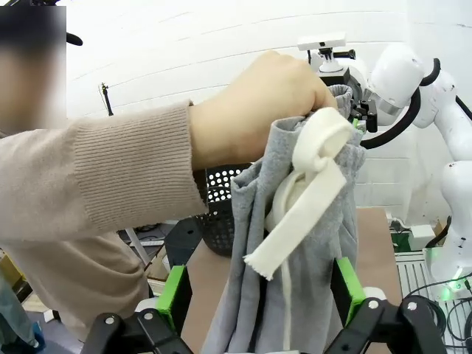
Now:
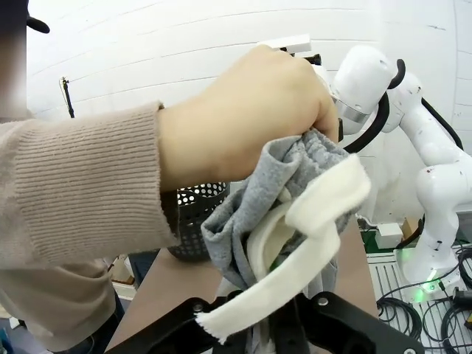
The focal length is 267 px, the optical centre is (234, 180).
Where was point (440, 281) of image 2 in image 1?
[466, 280]
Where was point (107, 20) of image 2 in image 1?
[143, 28]
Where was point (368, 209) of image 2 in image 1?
[402, 210]
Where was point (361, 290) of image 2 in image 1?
[387, 285]
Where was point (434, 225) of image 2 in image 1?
[458, 221]
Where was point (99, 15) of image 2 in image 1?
[134, 23]
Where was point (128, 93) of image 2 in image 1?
[167, 98]
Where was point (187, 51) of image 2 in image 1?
[223, 57]
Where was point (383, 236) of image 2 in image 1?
[415, 237]
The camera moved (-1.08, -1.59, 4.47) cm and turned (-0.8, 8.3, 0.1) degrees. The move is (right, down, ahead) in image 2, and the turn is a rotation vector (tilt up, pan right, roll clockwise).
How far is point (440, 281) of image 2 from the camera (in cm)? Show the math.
Same point in image 1: (466, 280)
Lens distortion: too large to triangulate
Depth ~ 59.9 cm
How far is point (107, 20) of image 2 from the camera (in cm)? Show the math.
Same point in image 1: (143, 28)
Lens distortion: too large to triangulate
Depth ~ 147.7 cm
